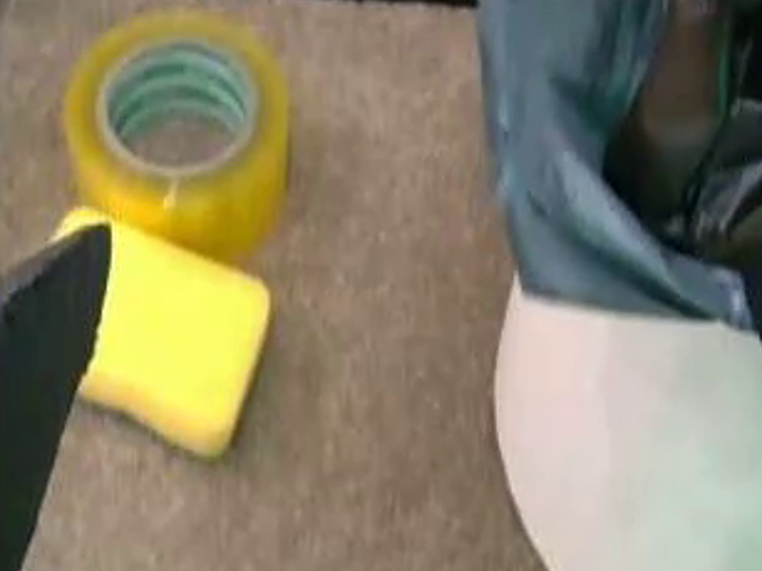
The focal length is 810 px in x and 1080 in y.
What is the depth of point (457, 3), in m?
0.574
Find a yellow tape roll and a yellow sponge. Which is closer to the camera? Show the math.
Yellow tape roll: pixel (172, 63), depth ≈ 47.2 cm
Yellow sponge: pixel (182, 326), depth ≈ 39.5 cm
Comparison: 39.5 < 47.2
Closer: yellow sponge
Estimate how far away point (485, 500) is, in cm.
39.7
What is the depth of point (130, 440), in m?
0.392
